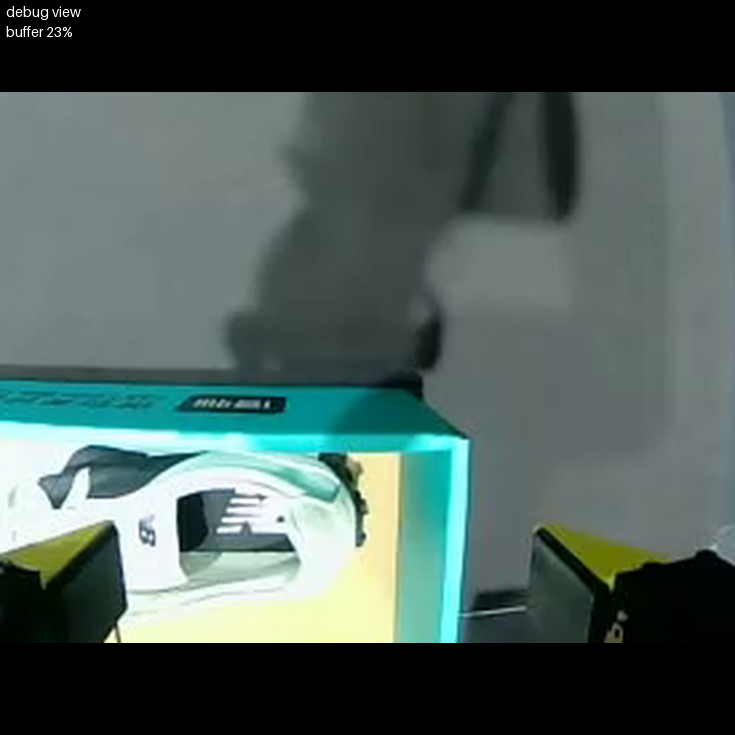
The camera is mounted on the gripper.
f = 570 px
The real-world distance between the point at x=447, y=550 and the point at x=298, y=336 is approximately 7.0 inches.
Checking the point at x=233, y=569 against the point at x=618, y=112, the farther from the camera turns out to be the point at x=618, y=112.
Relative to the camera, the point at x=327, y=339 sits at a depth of 14.6 inches.
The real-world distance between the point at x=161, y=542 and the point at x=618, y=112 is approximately 16.8 inches.
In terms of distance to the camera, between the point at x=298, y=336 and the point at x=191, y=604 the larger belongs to the point at x=298, y=336.
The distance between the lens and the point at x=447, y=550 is 9.8 inches.
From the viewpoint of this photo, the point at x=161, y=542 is 10.4 inches away.
